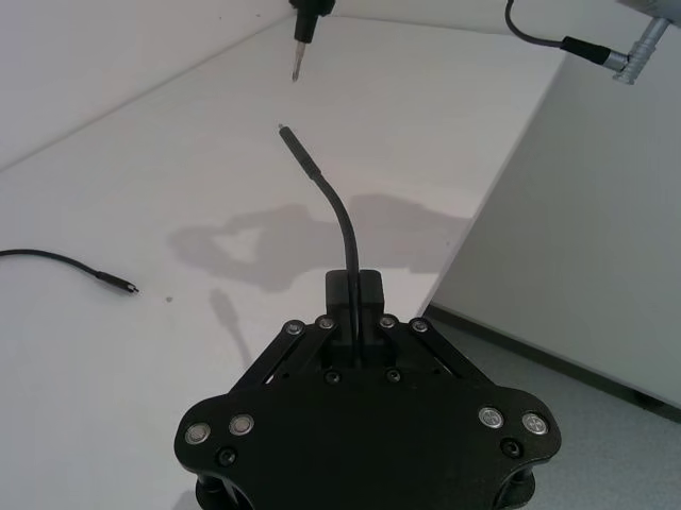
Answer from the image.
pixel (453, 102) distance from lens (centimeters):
53.3
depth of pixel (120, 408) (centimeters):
27.5
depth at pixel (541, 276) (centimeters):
86.4
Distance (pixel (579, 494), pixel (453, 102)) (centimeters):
79.4
